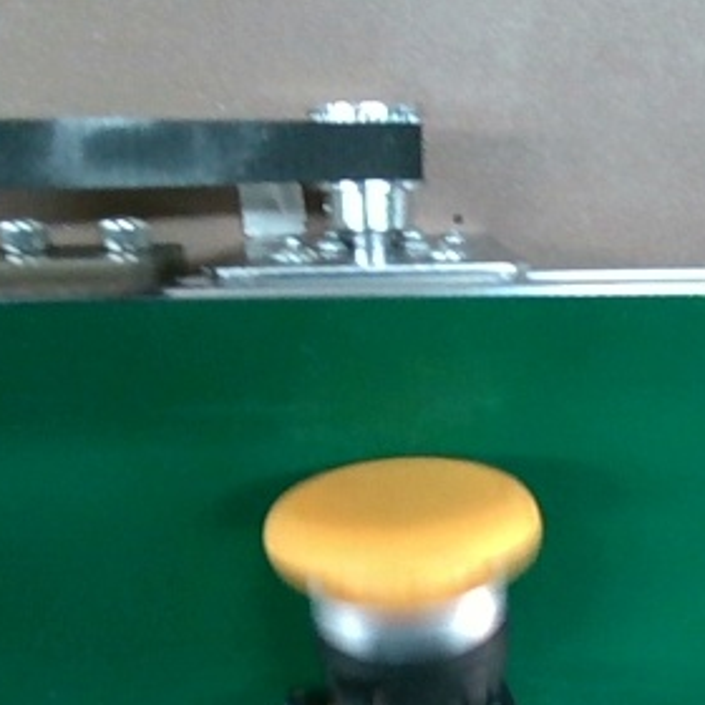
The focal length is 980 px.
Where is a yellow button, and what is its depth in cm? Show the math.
Location: (404, 532)
Edge pixels: (265, 536), (540, 536)
Apparent size = 540 − 265 = 275 px
Physical size ≈ 3.7 cm
Depth = focal length × physical size ÷ apparent size = 980 × 3.7 ÷ 275 = 13.2 cm
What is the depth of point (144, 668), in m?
0.163
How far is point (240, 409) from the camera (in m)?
0.150
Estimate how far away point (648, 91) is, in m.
0.208
